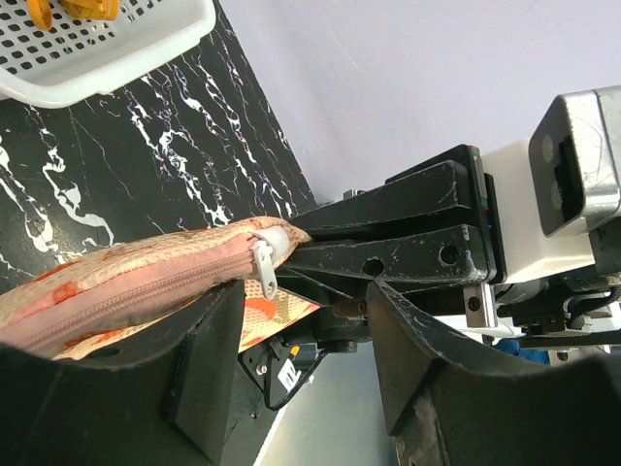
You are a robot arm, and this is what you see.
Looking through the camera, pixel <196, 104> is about 50.0 cm away.
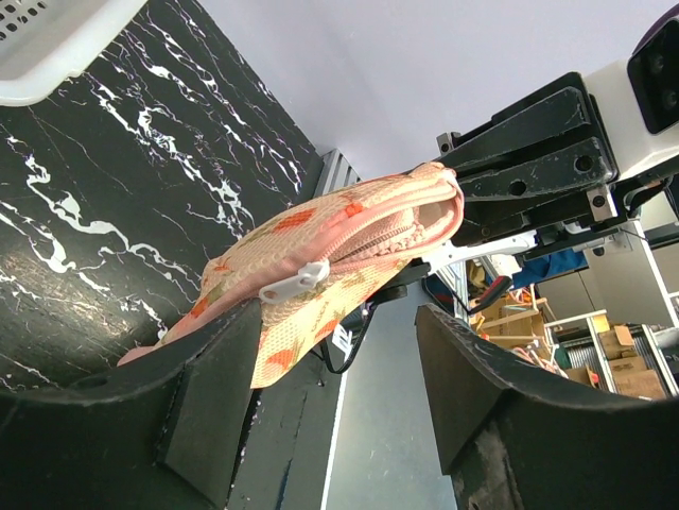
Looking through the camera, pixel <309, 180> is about 68.0 cm away.
